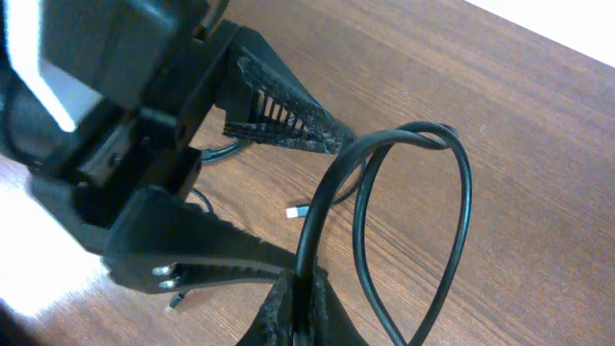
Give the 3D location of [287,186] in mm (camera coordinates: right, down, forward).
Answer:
(-22, 19, 405)

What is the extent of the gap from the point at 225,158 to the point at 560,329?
440 mm

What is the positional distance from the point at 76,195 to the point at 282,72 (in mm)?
103

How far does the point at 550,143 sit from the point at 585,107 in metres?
0.084

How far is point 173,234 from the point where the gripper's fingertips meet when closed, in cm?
4.6

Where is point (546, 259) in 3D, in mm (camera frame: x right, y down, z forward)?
(285, 102, 365)

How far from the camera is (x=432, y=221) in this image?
38.4 centimetres

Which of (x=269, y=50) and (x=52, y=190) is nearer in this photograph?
(x=52, y=190)

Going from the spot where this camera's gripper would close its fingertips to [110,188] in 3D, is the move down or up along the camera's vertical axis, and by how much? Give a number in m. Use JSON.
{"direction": "up", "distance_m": 0.029}

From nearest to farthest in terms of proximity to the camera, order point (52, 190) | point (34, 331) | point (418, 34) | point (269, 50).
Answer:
point (52, 190)
point (269, 50)
point (34, 331)
point (418, 34)

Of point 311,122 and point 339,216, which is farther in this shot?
point 339,216

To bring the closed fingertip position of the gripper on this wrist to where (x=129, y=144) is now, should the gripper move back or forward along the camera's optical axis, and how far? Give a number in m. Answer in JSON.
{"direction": "forward", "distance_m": 0.028}

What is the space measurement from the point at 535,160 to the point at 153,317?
0.515m

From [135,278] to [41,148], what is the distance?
0.062 m

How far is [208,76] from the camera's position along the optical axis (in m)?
0.137

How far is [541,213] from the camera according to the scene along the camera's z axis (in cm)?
38.3

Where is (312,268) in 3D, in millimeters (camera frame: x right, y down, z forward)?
(2, 28, 90)

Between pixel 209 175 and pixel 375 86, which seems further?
pixel 375 86

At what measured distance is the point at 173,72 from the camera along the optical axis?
0.129 meters

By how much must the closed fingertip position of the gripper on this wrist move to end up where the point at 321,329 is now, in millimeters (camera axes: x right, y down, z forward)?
(3, -4, -34)

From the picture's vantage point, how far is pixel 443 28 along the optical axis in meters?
0.486

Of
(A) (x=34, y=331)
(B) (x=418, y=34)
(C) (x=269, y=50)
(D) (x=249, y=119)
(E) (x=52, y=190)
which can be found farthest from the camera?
(B) (x=418, y=34)

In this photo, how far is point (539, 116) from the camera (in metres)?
0.429

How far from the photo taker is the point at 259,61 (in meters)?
0.153

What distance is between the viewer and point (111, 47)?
0.078m

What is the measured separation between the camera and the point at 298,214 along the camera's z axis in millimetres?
387

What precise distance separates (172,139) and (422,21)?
49.3 cm
